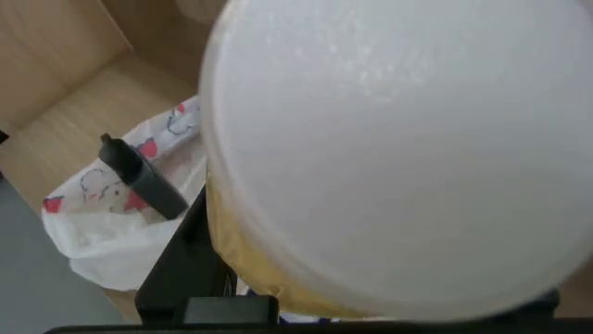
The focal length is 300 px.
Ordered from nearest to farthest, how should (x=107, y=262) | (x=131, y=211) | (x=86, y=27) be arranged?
(x=107, y=262) → (x=131, y=211) → (x=86, y=27)

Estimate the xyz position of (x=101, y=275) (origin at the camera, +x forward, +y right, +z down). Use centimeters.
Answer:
(33.0, -21.3, 12.1)

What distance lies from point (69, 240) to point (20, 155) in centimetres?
32.2

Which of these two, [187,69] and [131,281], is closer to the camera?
[131,281]

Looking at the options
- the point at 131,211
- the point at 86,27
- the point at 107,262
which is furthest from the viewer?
the point at 86,27

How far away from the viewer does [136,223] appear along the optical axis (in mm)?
403

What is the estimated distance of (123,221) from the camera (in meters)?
0.40

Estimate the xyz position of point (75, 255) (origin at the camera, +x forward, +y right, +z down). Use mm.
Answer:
(304, -223, 92)

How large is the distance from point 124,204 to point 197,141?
138 millimetres

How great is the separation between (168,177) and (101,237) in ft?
0.42

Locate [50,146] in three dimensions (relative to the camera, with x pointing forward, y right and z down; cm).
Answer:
(52.6, -42.8, -3.3)

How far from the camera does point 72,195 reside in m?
0.37

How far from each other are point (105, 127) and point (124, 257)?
31.4 cm

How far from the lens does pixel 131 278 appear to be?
0.34m

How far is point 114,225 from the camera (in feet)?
1.27

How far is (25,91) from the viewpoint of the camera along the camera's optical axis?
1.840 ft

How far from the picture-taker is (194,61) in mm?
617

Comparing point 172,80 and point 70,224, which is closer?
point 70,224

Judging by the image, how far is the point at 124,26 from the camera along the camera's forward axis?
60.5 cm

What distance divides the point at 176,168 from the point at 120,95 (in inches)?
9.50

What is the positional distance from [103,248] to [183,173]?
0.555 feet

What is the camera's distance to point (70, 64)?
1.938 ft

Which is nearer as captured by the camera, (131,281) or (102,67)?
(131,281)
